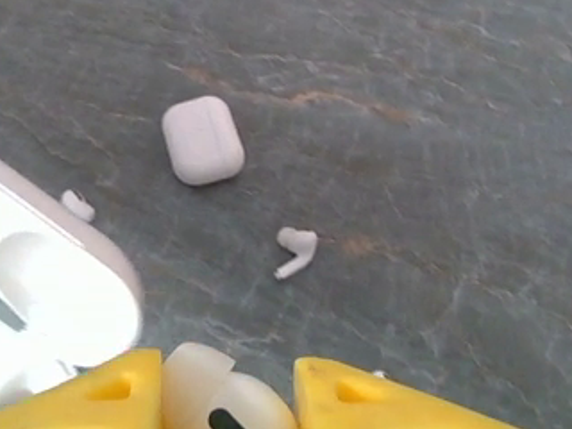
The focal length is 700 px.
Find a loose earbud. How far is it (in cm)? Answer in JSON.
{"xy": [302, 240], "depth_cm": 39.6}
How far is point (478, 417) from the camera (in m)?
0.073
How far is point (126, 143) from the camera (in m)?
0.456
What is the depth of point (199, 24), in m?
0.517
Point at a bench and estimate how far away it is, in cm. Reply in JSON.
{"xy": [463, 61], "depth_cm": 48.7}
